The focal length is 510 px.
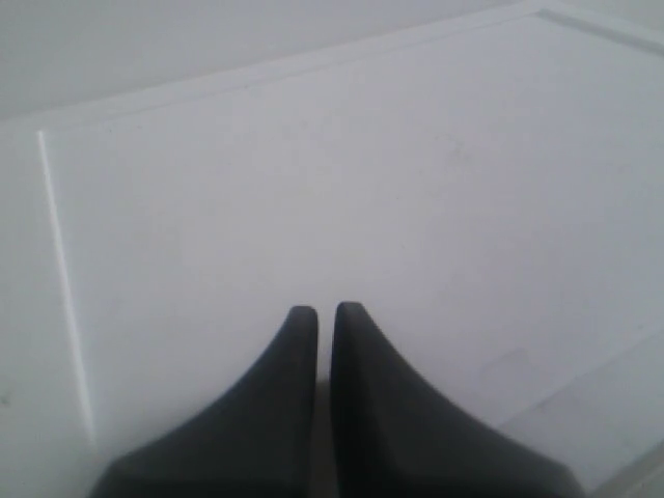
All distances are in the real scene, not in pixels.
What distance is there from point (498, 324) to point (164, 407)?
0.293 feet

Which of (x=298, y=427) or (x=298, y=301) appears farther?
(x=298, y=301)

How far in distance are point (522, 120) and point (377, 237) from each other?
0.336 ft

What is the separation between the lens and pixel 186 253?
16.8cm

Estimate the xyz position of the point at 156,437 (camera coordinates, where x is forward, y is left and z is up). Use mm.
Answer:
(119, 40, -49)

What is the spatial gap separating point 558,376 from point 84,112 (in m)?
0.23

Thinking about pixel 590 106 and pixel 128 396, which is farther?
pixel 590 106

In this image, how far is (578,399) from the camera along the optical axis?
122 millimetres

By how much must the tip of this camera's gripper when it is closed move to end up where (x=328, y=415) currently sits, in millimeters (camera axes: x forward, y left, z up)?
(2, 2, -13)

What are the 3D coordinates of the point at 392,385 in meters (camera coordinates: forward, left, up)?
(0.081, -0.010, -0.025)

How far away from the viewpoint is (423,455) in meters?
0.06

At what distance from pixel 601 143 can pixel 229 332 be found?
16.7 centimetres

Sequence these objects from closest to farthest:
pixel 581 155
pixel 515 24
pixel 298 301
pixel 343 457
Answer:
1. pixel 343 457
2. pixel 298 301
3. pixel 581 155
4. pixel 515 24

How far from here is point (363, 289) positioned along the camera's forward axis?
0.15 metres

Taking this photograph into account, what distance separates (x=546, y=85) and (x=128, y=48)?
206 mm

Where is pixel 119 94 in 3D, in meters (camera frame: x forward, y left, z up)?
(0.261, 0.106, 0.066)

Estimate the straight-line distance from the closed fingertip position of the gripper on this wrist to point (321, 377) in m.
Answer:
0.01

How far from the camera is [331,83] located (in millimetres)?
266

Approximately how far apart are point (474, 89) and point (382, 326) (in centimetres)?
15.8

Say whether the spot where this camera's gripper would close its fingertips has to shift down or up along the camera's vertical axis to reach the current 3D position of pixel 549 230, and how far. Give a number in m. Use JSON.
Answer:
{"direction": "up", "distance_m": 0.030}

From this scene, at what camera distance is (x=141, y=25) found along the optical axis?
24.8 cm

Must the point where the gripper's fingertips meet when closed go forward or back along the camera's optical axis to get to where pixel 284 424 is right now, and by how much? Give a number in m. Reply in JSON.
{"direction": "back", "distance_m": 0.053}

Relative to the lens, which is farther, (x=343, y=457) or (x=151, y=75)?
(x=151, y=75)

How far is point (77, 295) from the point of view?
0.15 m

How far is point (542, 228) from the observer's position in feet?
0.56

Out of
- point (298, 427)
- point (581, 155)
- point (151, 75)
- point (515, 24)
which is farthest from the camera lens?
point (515, 24)

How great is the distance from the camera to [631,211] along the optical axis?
176 mm
